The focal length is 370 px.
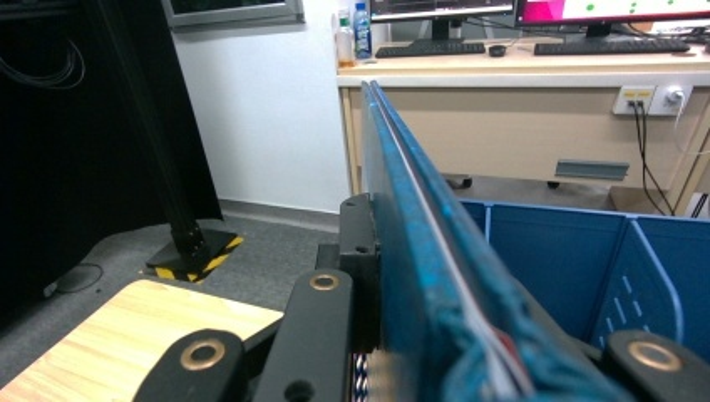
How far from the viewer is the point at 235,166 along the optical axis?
5.985ft

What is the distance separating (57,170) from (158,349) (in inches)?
49.96

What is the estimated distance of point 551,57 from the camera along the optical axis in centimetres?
124.2

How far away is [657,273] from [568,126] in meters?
1.21

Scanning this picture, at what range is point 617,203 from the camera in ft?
5.58

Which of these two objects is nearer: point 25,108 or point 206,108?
point 25,108

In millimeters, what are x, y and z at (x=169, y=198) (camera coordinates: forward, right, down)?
(1538, -780, -11)

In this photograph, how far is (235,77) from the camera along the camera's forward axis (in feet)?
5.05

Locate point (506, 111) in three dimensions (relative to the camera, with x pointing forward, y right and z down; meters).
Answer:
(1.255, 0.529, -0.310)

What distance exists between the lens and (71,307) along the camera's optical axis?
1471 millimetres

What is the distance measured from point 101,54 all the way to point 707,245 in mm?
1626

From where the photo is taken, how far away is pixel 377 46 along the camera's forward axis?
5.238 ft

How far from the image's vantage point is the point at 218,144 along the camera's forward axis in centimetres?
178.0

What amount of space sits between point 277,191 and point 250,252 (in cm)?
33.0

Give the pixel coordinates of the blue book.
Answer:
[419,210]

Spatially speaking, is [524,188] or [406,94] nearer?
[406,94]

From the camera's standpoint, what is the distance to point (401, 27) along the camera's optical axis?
1803 mm

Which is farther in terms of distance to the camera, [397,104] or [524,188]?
[524,188]
